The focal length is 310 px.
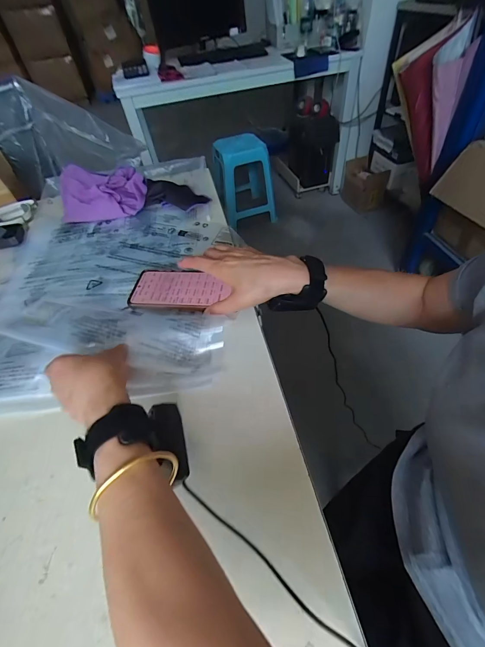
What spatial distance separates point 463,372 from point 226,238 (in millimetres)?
402

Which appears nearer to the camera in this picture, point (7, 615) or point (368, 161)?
point (7, 615)

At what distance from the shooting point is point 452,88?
3.068ft

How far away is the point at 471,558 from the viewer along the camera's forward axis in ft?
0.665

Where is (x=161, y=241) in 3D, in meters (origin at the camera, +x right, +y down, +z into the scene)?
(-0.145, -0.148, 0.551)

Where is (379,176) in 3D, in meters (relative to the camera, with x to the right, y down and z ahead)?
(0.780, -0.839, 1.742)

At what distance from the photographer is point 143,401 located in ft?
1.151

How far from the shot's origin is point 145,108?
1.492m

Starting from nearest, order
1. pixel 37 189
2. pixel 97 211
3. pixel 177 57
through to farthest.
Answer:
pixel 97 211, pixel 37 189, pixel 177 57

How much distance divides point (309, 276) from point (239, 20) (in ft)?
6.432

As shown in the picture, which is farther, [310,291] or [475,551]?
[310,291]

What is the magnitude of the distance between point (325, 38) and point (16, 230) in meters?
1.890

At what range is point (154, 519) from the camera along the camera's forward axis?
0.614 ft

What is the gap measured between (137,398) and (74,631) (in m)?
0.191

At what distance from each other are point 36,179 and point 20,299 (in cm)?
37.7

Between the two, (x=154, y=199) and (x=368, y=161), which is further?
(x=368, y=161)

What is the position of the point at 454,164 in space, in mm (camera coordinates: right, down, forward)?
(709, -532, 1024)

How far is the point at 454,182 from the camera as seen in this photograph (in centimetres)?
100.0

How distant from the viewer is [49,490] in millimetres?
299

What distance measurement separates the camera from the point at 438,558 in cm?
31.3

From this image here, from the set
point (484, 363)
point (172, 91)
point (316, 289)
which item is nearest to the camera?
point (484, 363)

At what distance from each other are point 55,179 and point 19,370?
1.570ft

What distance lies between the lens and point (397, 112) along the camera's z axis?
1550mm
